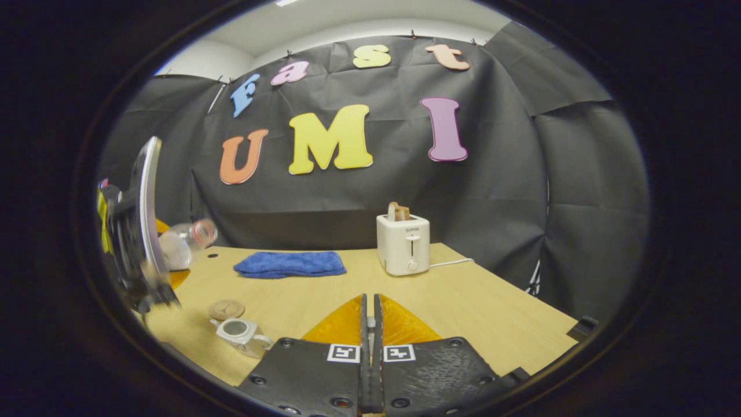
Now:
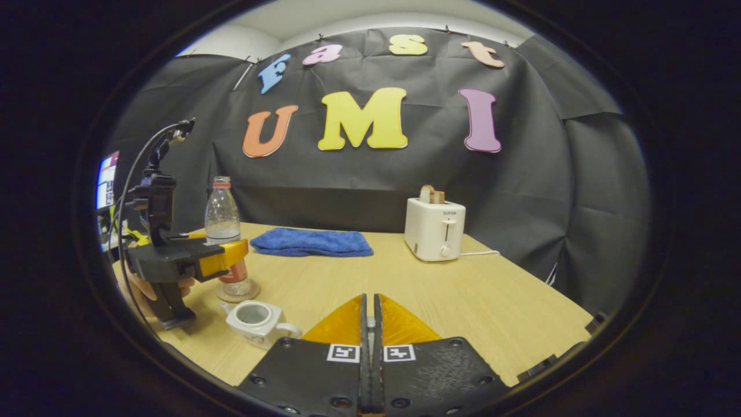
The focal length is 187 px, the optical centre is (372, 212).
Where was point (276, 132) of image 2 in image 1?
[249, 158]
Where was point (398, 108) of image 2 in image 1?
[362, 125]
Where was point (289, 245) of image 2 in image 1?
[268, 268]
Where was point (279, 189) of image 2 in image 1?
[257, 214]
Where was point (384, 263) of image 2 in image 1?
[356, 280]
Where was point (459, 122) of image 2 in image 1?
[423, 134]
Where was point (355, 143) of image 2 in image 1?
[323, 166]
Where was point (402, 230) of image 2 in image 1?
[375, 246]
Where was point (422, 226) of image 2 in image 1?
[389, 243]
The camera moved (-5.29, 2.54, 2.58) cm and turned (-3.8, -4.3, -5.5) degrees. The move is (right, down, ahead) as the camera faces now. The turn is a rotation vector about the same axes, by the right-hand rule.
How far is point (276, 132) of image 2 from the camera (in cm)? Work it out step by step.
Match in image 1: (249, 158)
Lens distortion: too large to triangulate
Estimated depth ≈ 71.6 cm
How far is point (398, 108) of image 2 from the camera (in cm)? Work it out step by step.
Match in image 1: (362, 125)
Lens distortion: too large to triangulate
Estimated depth ≈ 61.2 cm
